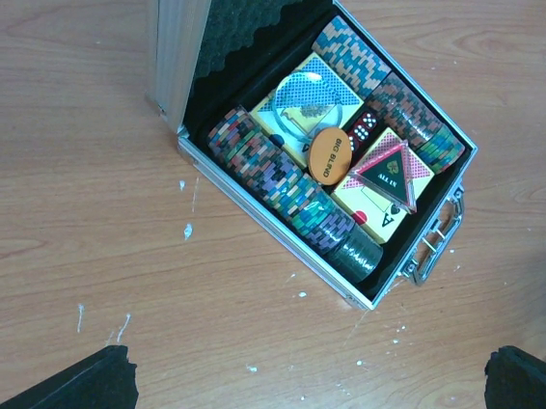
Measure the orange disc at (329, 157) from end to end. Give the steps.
Actual span ≈ 4.7 cm
Endpoints: (329, 127), (329, 184)
Span in the image = 184 − 127 = 57 px
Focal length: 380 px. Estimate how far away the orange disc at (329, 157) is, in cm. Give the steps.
Distance from the camera = focal length × actual span / span in the image = 380 × 4.7 / 57 = 31.3 cm
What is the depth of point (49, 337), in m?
0.26
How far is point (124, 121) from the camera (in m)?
0.30
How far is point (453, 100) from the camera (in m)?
0.42
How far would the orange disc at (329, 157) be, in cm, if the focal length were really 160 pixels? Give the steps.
Distance from the camera = focal length × actual span / span in the image = 160 × 4.7 / 57 = 13.2 cm
